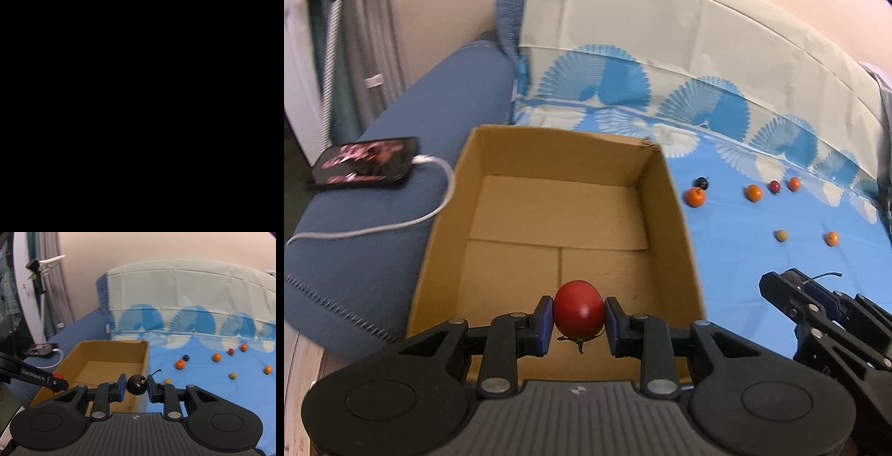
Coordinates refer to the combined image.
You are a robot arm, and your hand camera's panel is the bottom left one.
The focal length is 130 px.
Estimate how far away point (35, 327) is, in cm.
89.8
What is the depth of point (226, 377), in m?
0.400
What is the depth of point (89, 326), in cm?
62.2
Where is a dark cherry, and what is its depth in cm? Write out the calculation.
Position in the image: (136, 385)
Edge pixels: (136, 374), (136, 395)
Size in the image = 395 − 374 = 21 px
Physical size ≈ 2.3 cm
Depth = focal length × physical size ÷ size in the image = 130 × 2.3 ÷ 21 = 14.2 cm
